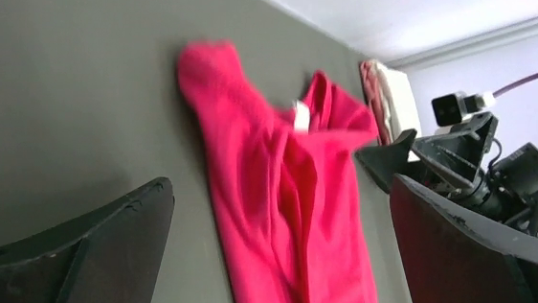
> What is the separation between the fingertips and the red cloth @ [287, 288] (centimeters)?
around 9.9 cm
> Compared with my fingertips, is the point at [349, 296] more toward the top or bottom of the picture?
bottom
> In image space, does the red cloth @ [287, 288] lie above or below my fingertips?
below
